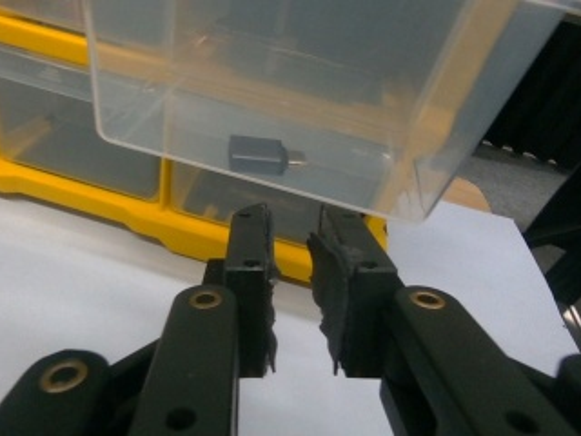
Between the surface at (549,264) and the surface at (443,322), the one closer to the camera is the surface at (443,322).
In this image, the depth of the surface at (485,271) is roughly 0.32 metres.
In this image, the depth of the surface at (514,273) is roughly 0.33 metres.
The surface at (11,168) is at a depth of 0.24 metres.
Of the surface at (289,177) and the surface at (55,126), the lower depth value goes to the surface at (289,177).
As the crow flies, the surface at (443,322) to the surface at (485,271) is 0.28 metres.
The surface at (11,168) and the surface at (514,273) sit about 0.38 metres from each other.
